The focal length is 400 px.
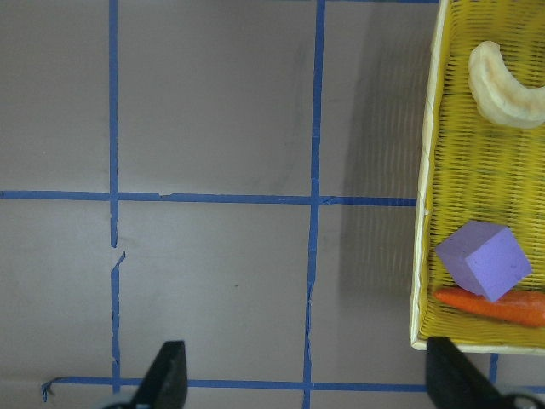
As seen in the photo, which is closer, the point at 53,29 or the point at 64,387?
the point at 53,29

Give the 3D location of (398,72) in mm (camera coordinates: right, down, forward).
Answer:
(147, -158, 465)

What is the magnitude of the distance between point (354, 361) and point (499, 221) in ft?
0.814

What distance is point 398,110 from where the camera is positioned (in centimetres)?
47.0

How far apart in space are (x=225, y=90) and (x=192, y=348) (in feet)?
1.059

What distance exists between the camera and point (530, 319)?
0.454 m

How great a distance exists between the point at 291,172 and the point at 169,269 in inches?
7.62

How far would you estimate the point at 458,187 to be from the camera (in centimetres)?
47.1

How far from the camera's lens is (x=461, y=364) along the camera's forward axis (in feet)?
0.402

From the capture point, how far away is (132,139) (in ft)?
1.556

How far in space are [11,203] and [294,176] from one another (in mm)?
349

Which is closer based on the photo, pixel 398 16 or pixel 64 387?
pixel 398 16

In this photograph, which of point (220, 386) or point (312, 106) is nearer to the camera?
point (312, 106)

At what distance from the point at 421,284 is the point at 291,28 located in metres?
0.322

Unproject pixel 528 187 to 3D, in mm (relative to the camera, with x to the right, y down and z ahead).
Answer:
(305, -23, 472)

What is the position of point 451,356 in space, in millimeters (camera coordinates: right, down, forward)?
(58, 49, 128)

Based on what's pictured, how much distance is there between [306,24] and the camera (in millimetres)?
459

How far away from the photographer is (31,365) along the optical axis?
50.6cm

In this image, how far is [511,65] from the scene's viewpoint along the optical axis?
0.457 metres

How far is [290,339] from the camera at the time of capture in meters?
0.500

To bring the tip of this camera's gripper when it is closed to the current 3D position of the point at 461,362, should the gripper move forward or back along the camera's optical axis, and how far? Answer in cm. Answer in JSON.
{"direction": "back", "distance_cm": 3.7}

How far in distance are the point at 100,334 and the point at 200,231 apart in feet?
0.611

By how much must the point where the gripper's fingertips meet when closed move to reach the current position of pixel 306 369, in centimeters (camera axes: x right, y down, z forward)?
(3.0, 15.1, 34.4)

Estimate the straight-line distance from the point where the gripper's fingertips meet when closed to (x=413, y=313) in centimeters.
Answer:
29.6

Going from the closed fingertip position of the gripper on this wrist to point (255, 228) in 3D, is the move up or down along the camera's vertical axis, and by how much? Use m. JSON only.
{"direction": "up", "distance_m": 0.030}
